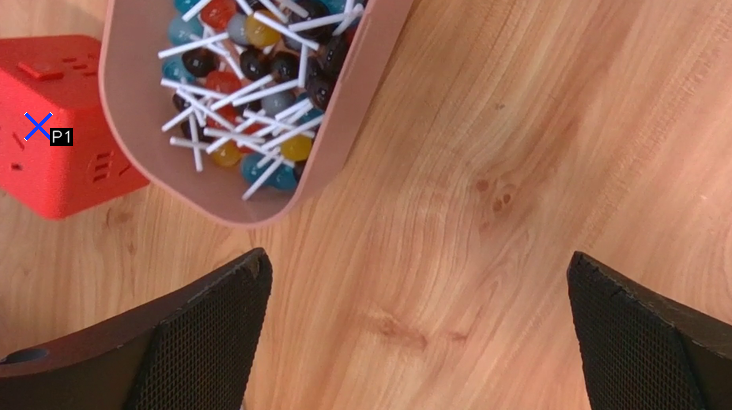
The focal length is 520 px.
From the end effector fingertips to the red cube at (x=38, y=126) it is 177 mm.
